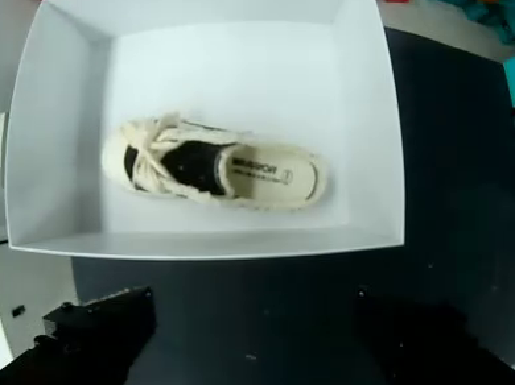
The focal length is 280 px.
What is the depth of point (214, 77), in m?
0.337
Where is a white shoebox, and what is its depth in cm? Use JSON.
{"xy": [262, 42], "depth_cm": 33.8}
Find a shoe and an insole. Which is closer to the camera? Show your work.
Shoe: at (171, 156), depth ≈ 27.6 cm
Insole: at (267, 174), depth ≈ 31.7 cm
Depths: 27.6 < 31.7
Closer to the camera: shoe
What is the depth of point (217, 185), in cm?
27.1
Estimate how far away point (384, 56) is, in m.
0.207
